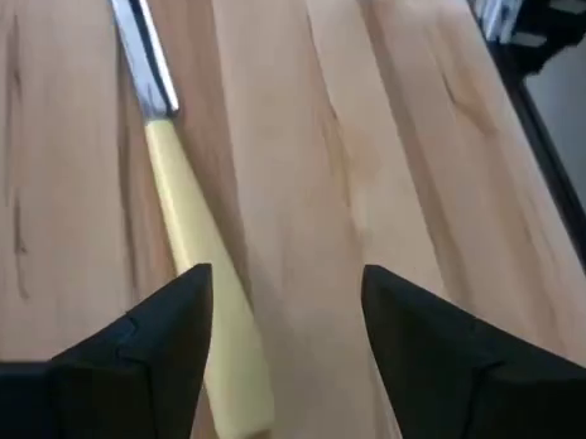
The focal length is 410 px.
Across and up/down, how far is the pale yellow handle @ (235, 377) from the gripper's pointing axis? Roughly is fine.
Aligning the claw with the pale yellow handle @ (235, 377) in gripper coordinates takes 2 cm to the left and 4 cm down.
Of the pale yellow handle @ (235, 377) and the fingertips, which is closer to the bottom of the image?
The pale yellow handle @ (235, 377) is nearer the bottom of the image than the fingertips.
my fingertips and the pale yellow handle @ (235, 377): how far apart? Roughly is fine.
About 4 cm from the pale yellow handle @ (235, 377).
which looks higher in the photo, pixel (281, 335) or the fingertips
In the photo, the fingertips appear higher than pixel (281, 335).
